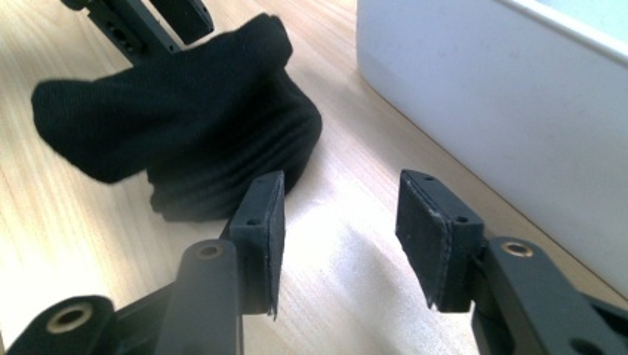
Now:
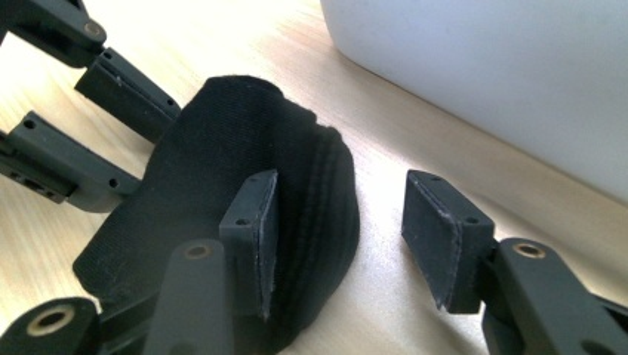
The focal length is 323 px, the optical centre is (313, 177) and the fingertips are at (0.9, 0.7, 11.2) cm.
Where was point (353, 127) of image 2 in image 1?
[362, 146]
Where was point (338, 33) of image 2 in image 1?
[366, 61]
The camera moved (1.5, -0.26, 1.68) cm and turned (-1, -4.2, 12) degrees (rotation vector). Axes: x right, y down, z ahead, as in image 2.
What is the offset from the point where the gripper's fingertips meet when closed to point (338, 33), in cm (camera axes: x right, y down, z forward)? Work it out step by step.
Same point in image 1: (366, 61)
Lens distortion: small
With the camera's turn undone = (366, 61) rotated by (1, 4.2, -12) degrees = (364, 42)
Parallax in x = 364 - 338 = 26 px
Pixels from centre = 364 - 313 = 51 px
Depth = (focal length * move right - pixels from centre * move ahead) / parallax = (323 * 1.5 - 51 * 1.68) / 26 = (484.5 - 85.68) / 26 = 398.82 / 26 = 15.3 cm
Right of the camera = (x - centre x) * depth / focal length = (338 - 313) * 15.3 / 323 = 1.2 cm
Down from the camera = (y - centre y) * depth / focal length = (33 - 177) * 15.3 / 323 = -6.8 cm
From the fingertips = (right, down, depth) - fingertips = (1.2, -6.8, 15.3) - (0.9, 0.7, 11.2) = (0.3, -7.5, 4.1) cm
Between the fingers? no
